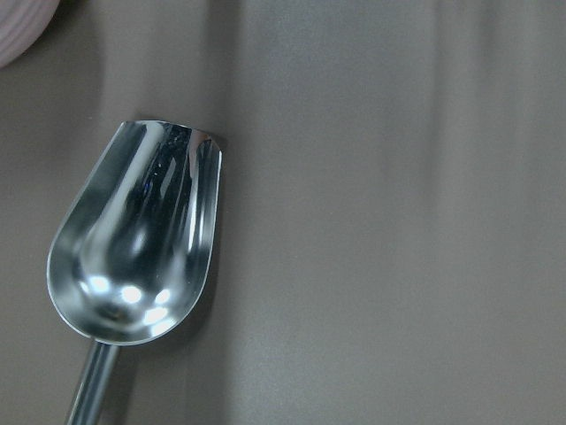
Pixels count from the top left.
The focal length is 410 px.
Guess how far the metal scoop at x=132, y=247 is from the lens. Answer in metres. approximately 0.257m
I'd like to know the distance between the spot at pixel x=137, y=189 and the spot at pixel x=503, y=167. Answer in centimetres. approximately 25.3cm
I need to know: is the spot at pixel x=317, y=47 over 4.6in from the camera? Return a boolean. true
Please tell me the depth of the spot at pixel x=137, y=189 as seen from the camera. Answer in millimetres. approximately 262mm
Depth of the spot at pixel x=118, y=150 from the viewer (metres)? approximately 0.268m
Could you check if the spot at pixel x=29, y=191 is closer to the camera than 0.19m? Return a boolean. false
